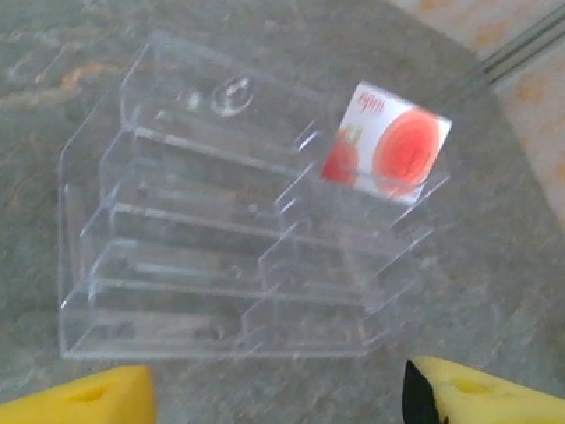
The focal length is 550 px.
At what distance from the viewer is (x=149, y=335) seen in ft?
0.860

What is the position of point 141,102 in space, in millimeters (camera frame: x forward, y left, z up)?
(224, 58, 45)

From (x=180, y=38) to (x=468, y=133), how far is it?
0.406 metres

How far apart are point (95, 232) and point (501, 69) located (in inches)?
30.32

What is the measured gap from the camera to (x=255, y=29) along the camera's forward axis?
452 millimetres

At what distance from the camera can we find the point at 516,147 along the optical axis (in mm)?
755

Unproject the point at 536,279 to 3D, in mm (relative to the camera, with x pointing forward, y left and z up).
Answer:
(590, -270, -72)

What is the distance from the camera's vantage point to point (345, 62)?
0.531 meters

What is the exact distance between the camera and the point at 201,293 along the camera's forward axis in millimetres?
292

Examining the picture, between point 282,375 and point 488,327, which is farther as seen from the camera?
point 488,327

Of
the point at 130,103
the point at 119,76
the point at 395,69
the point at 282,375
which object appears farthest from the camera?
the point at 395,69

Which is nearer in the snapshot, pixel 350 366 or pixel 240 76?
pixel 240 76

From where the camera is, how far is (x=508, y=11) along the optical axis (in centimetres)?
77.2

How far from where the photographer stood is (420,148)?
1.080ft

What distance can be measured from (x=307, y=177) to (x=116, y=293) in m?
0.112

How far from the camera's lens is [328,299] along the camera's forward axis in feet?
1.084

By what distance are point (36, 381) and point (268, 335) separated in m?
0.127

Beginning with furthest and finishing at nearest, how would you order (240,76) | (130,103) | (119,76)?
(119,76), (240,76), (130,103)

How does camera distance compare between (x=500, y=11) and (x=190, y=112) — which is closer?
(x=190, y=112)

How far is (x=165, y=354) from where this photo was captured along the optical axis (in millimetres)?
264

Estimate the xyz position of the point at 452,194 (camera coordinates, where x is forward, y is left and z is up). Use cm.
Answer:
(55.1, -17.0, 1.8)

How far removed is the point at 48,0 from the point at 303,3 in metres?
0.282

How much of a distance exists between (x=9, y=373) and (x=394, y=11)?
624 mm
